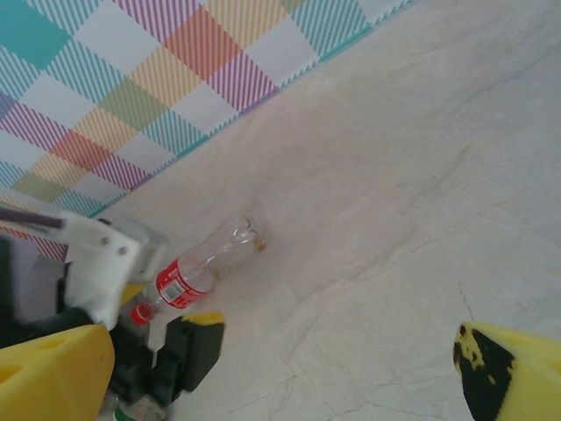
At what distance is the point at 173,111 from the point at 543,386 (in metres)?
0.65

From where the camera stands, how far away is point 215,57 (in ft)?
1.78

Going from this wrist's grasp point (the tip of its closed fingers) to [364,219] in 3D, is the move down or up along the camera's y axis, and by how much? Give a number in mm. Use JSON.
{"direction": "up", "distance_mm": 26}

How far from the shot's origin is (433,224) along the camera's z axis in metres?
0.34

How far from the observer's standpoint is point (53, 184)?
0.76 metres

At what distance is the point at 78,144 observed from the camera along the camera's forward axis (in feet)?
2.19

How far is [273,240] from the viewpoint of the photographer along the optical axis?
1.490 feet

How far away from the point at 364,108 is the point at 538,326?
303mm

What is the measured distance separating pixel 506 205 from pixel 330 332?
0.676ft

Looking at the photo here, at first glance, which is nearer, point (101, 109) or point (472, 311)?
point (472, 311)

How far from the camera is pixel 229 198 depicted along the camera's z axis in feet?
1.77

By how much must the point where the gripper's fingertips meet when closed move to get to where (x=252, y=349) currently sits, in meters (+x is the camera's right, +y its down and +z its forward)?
(-0.030, 0.129, 0.316)

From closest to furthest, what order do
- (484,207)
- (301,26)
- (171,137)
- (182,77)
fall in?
1. (484,207)
2. (301,26)
3. (182,77)
4. (171,137)

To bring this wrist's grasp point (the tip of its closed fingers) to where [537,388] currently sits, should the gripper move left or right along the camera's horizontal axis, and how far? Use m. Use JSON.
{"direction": "right", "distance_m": 0.048}

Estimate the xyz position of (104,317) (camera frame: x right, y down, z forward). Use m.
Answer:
(-0.121, 0.074, 0.241)

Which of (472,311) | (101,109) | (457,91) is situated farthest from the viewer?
(101,109)

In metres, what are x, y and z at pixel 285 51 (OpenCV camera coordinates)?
(0.014, -0.254, 0.543)

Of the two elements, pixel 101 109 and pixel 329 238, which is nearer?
pixel 329 238

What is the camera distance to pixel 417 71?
41.8 centimetres

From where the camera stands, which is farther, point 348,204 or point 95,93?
point 95,93

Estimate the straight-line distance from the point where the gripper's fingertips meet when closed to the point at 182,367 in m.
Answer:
0.20

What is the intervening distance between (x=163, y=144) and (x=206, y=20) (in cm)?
27.1

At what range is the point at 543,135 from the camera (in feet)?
1.01

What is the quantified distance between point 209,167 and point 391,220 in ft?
1.15

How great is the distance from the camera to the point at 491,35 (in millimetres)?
377

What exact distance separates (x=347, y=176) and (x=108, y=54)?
16.11 inches

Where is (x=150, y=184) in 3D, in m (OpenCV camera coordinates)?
(-0.263, -0.056, 0.717)
